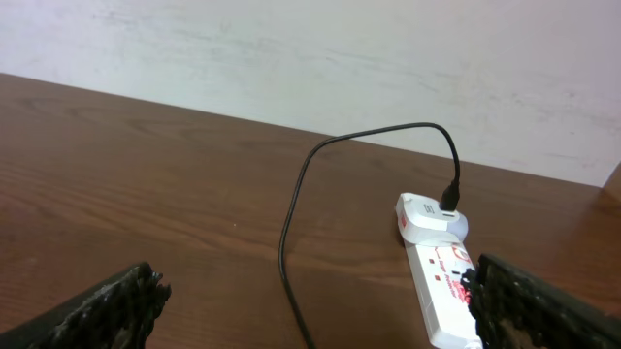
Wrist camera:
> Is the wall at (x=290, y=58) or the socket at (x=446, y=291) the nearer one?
The socket
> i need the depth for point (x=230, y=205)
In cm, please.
39.4 centimeters
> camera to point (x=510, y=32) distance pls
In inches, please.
20.2 inches
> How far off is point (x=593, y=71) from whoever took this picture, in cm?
52.9 centimeters
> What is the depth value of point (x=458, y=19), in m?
0.512 meters
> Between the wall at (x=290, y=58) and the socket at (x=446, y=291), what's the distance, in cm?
45.0 centimeters
